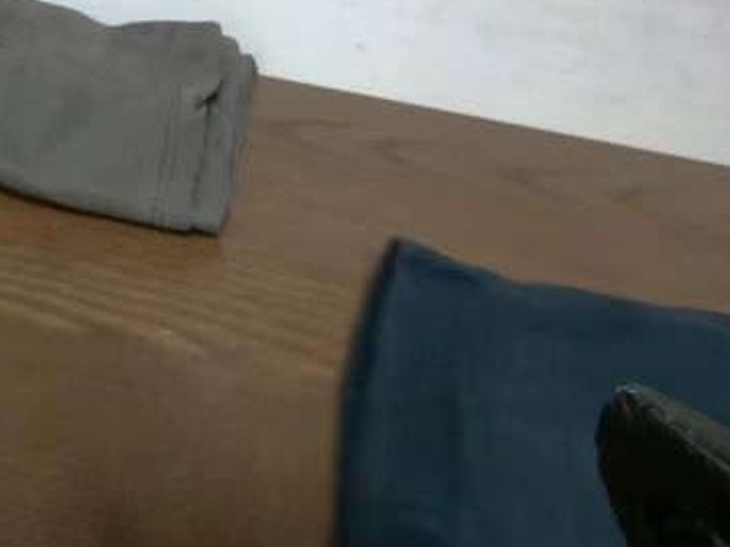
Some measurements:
(1) fingertips to the cloth at <7, 94> under 0.2 meters?
Solution: No.
